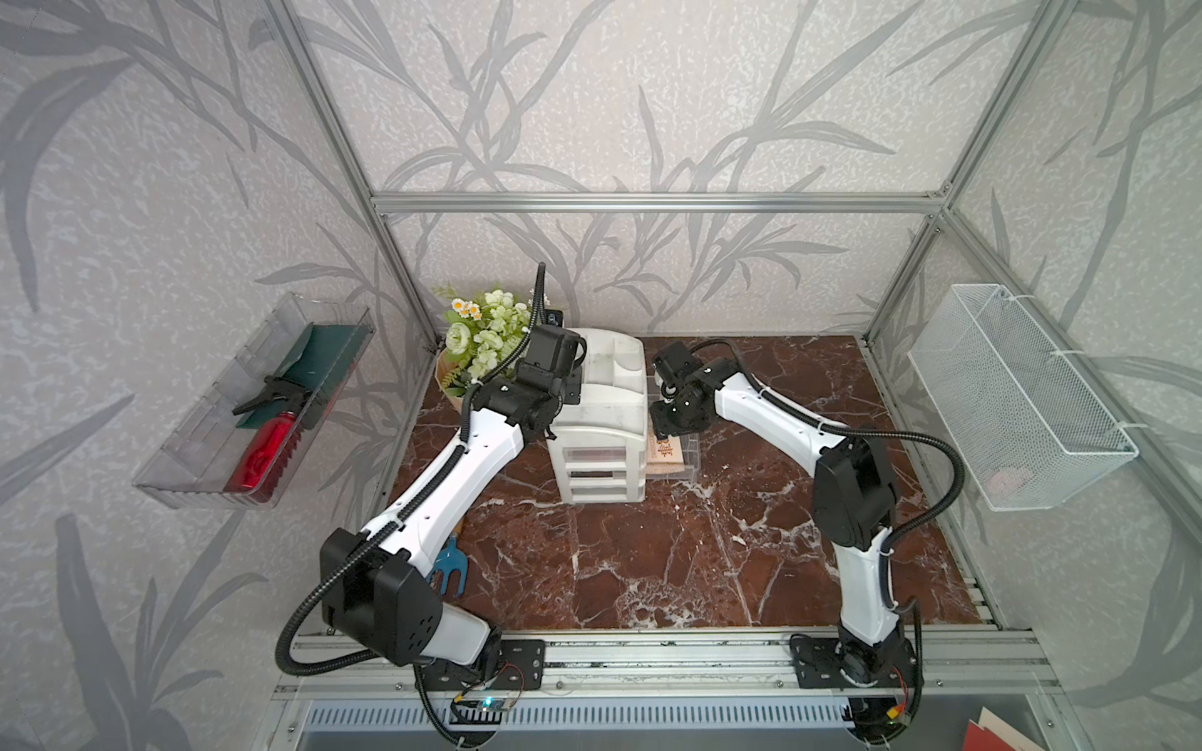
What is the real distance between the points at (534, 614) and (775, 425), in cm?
54.4
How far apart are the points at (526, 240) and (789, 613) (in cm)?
92.5
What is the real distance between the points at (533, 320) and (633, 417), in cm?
29.4
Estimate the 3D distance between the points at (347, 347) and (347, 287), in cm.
27.9
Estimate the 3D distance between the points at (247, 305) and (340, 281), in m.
0.237
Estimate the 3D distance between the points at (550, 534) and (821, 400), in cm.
69.3
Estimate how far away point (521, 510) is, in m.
0.925
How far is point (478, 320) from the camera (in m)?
0.840
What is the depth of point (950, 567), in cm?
85.5
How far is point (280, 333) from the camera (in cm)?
74.0
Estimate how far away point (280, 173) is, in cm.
74.6
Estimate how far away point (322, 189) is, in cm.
84.4
